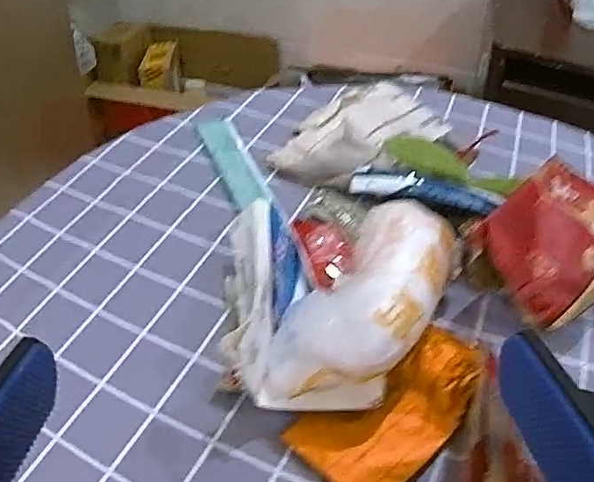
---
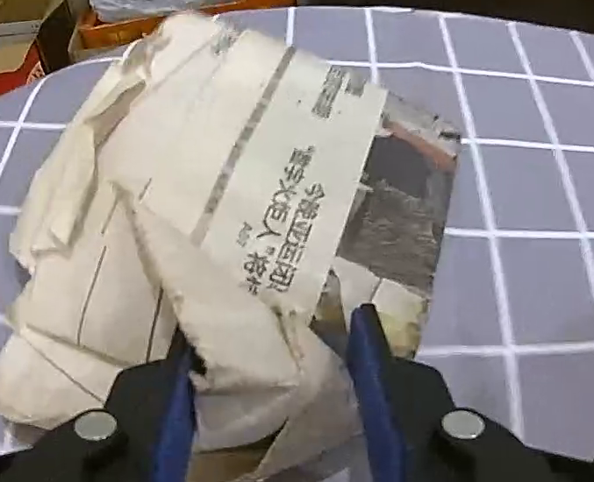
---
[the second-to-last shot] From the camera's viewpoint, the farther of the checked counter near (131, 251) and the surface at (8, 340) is the checked counter near (131, 251).
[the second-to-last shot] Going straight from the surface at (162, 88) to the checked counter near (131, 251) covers 41.9 in.
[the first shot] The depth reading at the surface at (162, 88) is 51.0 in.
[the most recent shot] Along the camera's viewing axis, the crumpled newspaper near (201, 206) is 5.5 in out.
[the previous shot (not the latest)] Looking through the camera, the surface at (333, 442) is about 9.3 in away.
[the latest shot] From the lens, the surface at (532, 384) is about 5.3 in away.
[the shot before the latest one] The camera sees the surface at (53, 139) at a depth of 43.0 in.
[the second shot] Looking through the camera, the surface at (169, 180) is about 5.6 in away.
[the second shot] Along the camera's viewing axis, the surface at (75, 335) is 5.0 in out.
